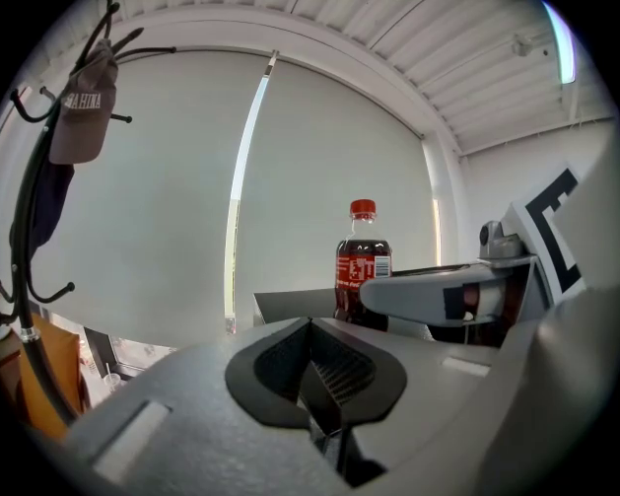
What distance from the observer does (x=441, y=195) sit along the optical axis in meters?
1.211

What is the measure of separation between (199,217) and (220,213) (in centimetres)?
8.2

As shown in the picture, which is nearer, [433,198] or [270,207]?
[270,207]

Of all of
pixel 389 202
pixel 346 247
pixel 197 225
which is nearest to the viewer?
pixel 346 247

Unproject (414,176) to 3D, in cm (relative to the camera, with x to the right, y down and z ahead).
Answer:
(95.2, -65.6, 111.1)

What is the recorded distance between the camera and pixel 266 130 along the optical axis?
1.946ft

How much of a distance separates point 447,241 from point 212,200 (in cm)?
188.9

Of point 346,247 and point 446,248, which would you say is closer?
point 346,247

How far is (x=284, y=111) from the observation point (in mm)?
629

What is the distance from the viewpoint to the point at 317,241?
2.250ft

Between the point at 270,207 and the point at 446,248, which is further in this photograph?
the point at 446,248

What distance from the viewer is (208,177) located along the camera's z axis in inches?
19.53

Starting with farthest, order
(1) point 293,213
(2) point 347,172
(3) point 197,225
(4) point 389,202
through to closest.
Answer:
(4) point 389,202 → (2) point 347,172 → (1) point 293,213 → (3) point 197,225

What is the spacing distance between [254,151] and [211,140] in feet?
0.668

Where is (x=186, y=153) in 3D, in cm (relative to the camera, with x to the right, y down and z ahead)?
(-51.6, -39.5, 45.1)

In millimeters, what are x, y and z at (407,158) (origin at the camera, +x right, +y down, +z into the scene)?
(888, -816, 1085)

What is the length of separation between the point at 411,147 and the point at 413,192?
56.7cm

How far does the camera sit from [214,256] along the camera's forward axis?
0.506 m

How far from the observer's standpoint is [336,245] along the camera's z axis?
0.727m

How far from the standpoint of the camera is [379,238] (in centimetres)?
13.8

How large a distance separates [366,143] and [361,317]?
3.672ft

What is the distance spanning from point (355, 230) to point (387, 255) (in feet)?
0.140

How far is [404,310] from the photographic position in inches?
3.26
